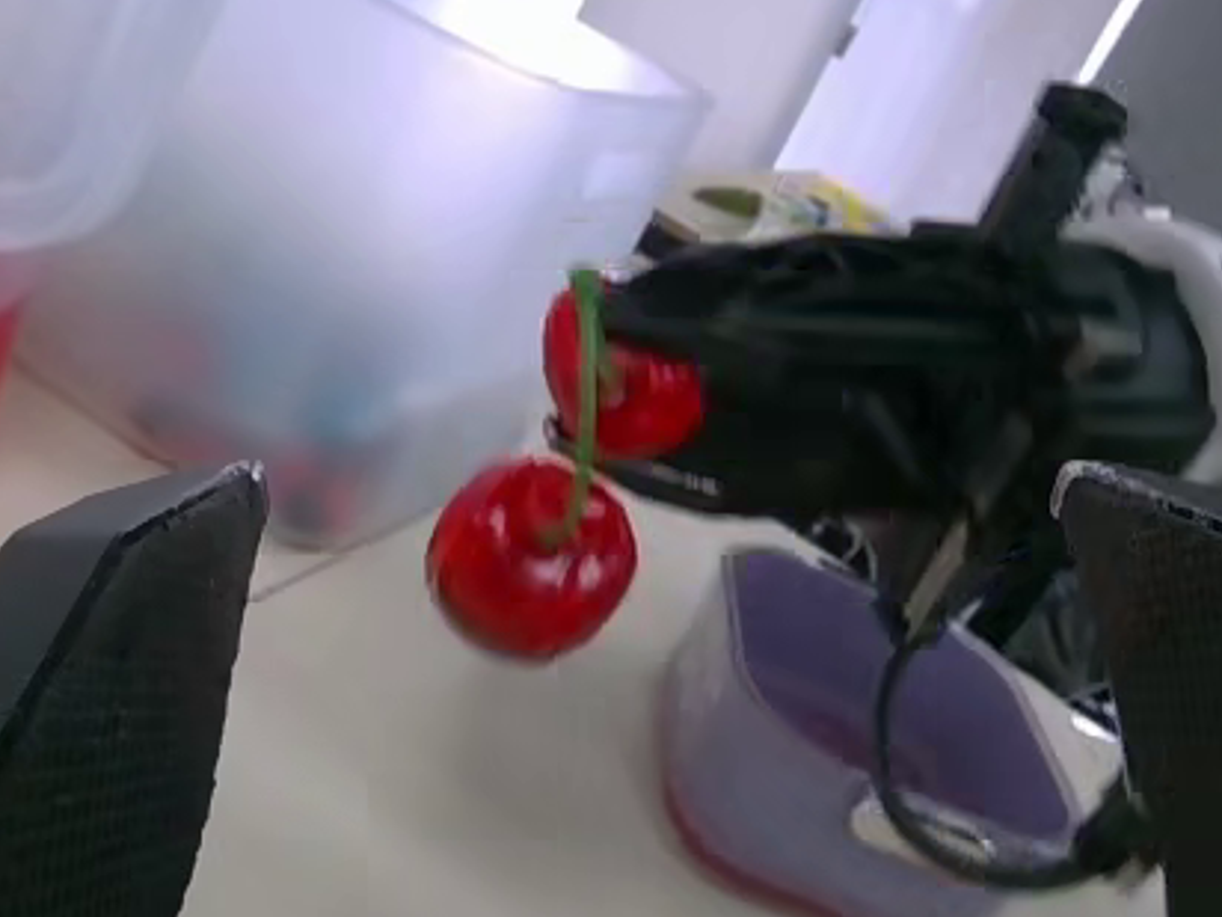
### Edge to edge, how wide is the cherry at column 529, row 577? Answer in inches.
Best guess: 1.0 inches.

